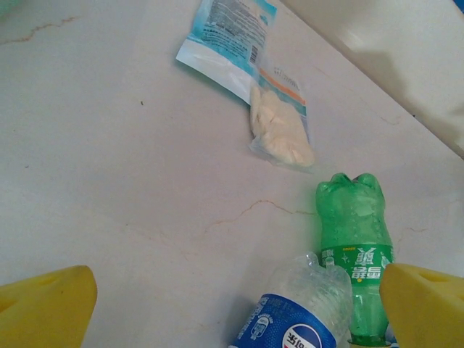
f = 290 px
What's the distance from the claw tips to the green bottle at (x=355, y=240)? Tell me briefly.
About 0.18 metres straight-line.

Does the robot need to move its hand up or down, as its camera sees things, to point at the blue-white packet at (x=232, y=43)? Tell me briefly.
Up, as the camera sees it.

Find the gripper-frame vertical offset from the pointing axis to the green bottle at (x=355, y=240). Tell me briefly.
Go 0.08 metres down.

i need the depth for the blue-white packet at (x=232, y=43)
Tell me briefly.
0.28 metres.

